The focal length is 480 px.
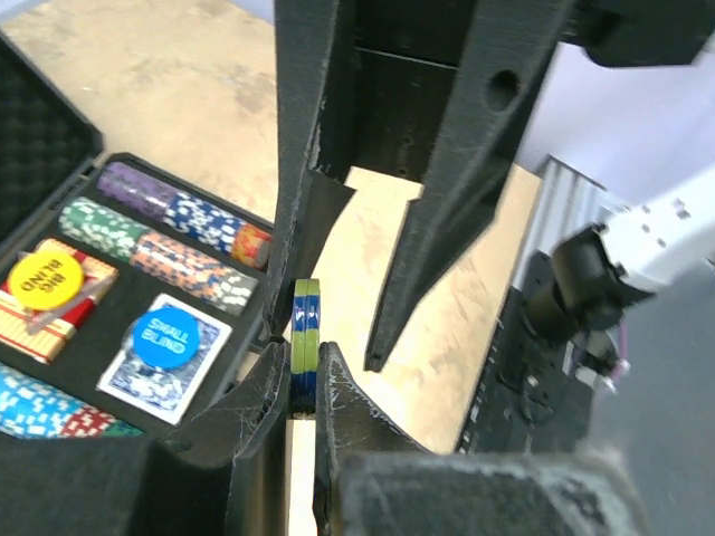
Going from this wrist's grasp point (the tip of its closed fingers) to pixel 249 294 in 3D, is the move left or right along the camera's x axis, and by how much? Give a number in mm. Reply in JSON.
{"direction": "left", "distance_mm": 78}

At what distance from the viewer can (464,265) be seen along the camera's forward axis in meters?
0.59

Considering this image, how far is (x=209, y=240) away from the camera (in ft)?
1.43

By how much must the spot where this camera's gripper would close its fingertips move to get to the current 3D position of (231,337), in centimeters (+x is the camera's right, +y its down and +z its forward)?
(-9.1, 3.3, 25.2)

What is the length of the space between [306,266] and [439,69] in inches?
2.78

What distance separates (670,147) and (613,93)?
0.11 meters

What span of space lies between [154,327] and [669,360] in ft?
1.96

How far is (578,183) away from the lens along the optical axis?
733mm

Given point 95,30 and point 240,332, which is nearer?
point 240,332

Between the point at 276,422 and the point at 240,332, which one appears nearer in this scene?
the point at 276,422

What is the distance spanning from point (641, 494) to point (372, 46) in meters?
0.54

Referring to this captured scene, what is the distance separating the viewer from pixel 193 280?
403 mm

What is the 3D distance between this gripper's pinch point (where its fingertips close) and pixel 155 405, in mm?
255

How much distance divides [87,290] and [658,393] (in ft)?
2.02

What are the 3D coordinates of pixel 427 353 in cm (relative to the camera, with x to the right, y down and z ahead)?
(7.3, 9.1, 51.4)

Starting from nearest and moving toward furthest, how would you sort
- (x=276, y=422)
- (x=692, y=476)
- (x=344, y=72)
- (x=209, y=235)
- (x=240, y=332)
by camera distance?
(x=276, y=422) < (x=344, y=72) < (x=240, y=332) < (x=209, y=235) < (x=692, y=476)

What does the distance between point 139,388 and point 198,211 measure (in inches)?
6.53

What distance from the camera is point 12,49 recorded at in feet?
1.30

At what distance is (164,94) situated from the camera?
23.13 inches

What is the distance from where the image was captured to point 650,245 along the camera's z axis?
1.355 feet

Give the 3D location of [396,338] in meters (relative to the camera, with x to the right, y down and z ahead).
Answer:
(0.010, 0.019, 0.132)

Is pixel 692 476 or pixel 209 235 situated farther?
pixel 692 476

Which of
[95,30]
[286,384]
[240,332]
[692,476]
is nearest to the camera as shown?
[286,384]

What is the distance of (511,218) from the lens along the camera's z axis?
66.3 centimetres

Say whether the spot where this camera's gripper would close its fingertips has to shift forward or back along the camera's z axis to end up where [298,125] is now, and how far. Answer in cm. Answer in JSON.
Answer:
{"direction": "back", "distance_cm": 2.0}

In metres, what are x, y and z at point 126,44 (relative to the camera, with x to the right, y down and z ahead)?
(-0.303, -0.293, 0.611)

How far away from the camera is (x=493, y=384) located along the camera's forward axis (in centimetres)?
51.4
